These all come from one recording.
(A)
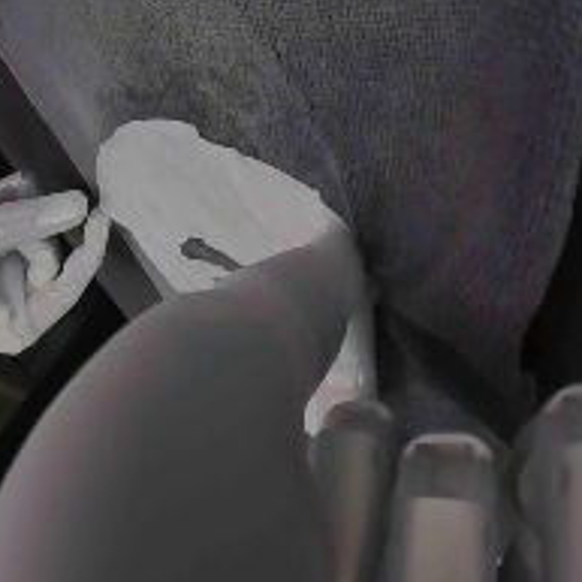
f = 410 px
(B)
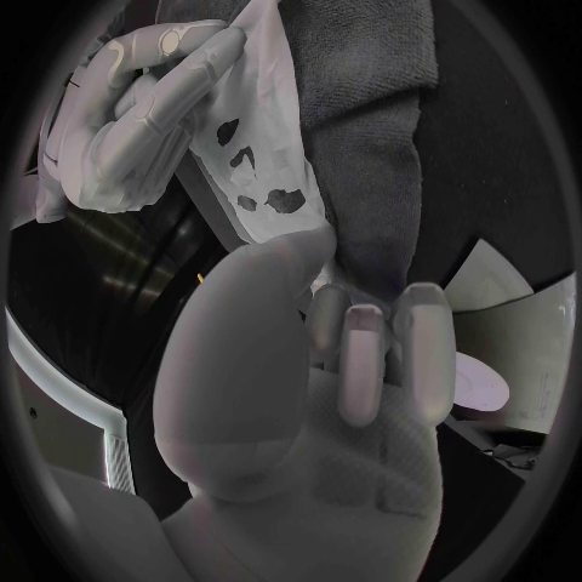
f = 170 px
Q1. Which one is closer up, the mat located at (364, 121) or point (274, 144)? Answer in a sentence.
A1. Of the mat located at (364, 121) and point (274, 144), nearest the camera position is the mat located at (364, 121).

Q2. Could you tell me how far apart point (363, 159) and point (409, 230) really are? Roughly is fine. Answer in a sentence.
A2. The direct distance between point (363, 159) and point (409, 230) works out to 4 centimeters.

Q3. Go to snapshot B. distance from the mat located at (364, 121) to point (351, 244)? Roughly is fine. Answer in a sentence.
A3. The distance of the mat located at (364, 121) from point (351, 244) is about 7 centimeters.

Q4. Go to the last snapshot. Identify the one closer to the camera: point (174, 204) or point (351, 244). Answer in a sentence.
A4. Looking at point (174, 204) and point (351, 244), the camera sits closer to point (351, 244).

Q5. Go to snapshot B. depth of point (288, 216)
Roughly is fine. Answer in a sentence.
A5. Seen from the camera, point (288, 216) lies at a depth of 14 centimeters.

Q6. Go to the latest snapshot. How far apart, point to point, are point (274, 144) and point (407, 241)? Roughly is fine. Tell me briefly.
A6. The 3D distance between point (274, 144) and point (407, 241) comes to 10 centimeters.

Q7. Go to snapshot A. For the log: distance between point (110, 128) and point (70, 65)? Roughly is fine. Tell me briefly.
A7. Straight-line distance, point (110, 128) to point (70, 65): 3 centimeters.

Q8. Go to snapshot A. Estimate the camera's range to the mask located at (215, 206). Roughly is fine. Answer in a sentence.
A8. Judging by eye, the mask located at (215, 206) is 19 centimeters from the camera.

